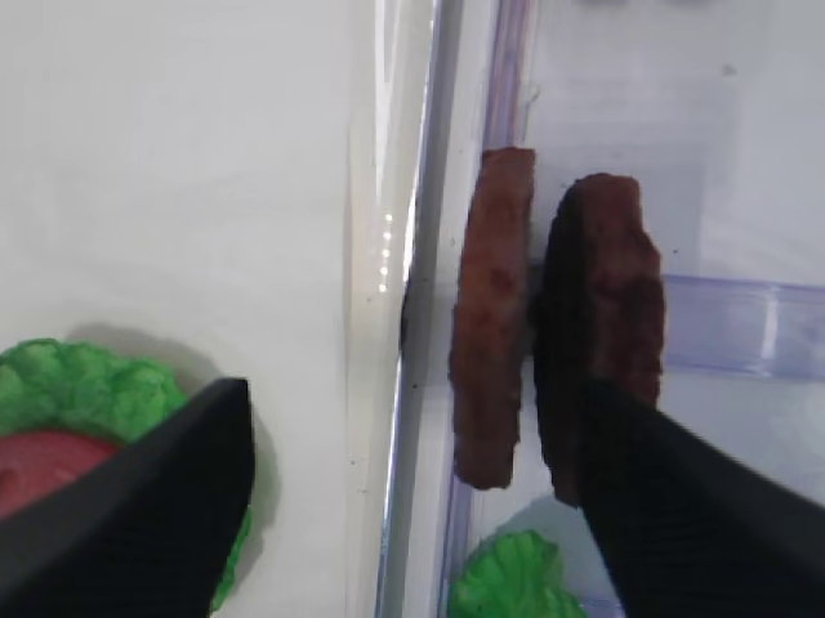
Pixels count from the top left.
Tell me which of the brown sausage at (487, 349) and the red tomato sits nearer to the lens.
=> the brown sausage
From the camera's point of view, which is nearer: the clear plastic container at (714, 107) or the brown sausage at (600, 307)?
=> the brown sausage
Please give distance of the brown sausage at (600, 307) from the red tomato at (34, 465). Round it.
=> approx. 0.19 metres
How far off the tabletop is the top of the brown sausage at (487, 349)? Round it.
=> approx. 0.09 metres
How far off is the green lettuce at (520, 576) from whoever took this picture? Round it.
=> approx. 0.22 metres
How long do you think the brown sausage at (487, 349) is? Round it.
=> approx. 0.09 metres
